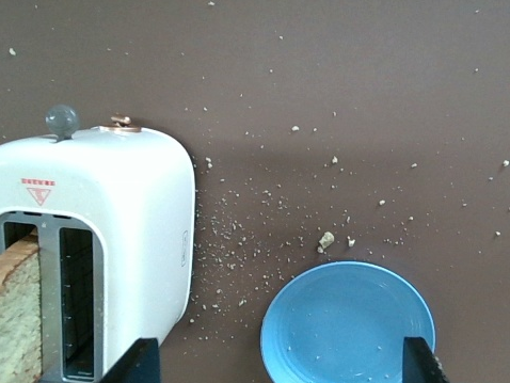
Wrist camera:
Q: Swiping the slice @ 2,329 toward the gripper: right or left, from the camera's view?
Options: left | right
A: right
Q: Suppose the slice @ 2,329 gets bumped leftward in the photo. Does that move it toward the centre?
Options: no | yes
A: no
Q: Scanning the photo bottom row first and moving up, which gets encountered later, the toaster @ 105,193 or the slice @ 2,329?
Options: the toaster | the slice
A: the toaster
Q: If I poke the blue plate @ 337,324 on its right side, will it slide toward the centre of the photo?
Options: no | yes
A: yes
